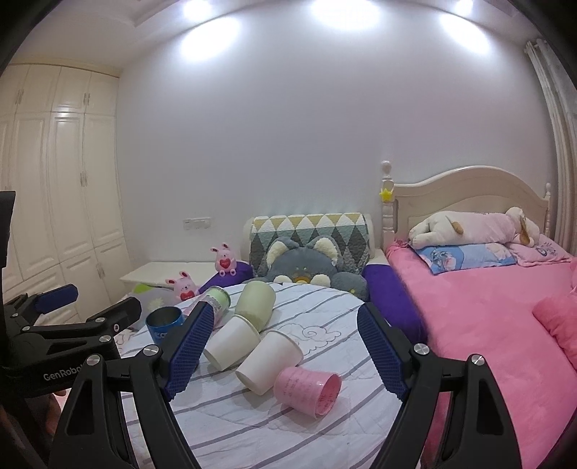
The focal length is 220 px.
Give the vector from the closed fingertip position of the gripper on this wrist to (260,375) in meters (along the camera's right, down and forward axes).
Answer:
(-0.034, 0.132, 0.129)

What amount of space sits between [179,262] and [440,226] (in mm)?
1843

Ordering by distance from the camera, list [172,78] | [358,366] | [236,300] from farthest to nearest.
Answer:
[172,78] > [236,300] > [358,366]

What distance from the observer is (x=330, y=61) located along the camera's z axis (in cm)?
100.5

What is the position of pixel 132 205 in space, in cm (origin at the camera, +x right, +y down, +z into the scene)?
(-138.2, -37.9, 164.5)

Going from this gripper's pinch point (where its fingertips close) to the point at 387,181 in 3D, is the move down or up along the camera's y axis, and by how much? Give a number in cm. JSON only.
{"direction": "up", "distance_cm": 40.4}

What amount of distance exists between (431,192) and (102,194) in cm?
258.5

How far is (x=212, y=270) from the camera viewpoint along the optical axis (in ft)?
4.858

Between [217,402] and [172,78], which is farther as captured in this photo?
[172,78]

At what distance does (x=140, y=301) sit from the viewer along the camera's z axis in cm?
112.1

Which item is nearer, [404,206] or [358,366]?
[358,366]

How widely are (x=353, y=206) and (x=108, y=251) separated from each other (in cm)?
208.6

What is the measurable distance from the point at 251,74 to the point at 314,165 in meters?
0.773

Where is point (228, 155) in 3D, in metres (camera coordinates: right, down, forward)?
(-0.366, -0.597, 1.333)

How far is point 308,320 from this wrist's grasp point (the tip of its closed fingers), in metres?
0.338

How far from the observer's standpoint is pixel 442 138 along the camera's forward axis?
997 mm

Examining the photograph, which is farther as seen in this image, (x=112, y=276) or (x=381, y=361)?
(x=112, y=276)

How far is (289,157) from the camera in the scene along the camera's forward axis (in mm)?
1258

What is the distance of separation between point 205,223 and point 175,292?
850mm

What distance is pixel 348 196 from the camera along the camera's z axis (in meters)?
1.253

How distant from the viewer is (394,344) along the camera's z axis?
0.260 feet

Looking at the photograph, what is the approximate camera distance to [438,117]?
960mm

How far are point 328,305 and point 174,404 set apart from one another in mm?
376

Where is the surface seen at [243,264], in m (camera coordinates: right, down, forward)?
(-0.225, 0.097, 1.209)

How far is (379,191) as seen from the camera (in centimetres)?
120.1

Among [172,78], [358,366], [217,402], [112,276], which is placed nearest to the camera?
[217,402]

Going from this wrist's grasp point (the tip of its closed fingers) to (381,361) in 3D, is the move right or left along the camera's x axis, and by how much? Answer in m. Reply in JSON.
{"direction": "right", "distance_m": 0.043}
